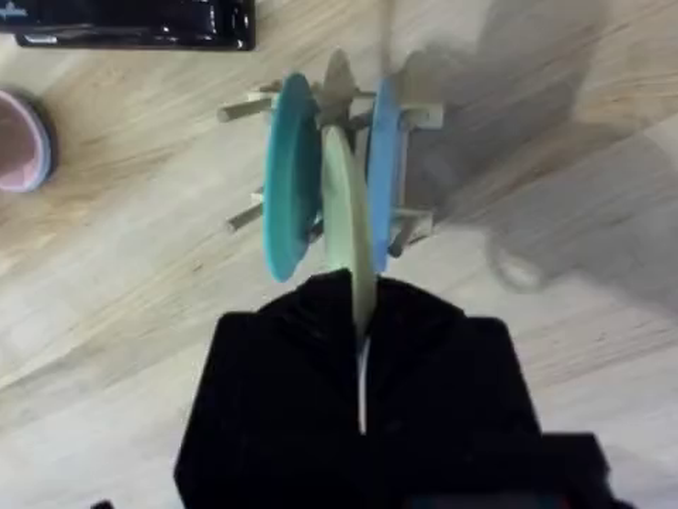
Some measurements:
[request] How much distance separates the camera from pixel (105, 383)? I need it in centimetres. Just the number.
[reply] 48.9
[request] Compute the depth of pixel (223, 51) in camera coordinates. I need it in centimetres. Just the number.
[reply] 34.0
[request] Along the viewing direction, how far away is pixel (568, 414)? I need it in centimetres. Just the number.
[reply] 35.7
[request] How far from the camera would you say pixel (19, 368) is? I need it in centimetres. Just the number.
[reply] 51.8
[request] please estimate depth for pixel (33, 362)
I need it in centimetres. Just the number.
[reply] 50.9
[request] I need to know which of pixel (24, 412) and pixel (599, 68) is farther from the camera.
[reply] pixel (24, 412)
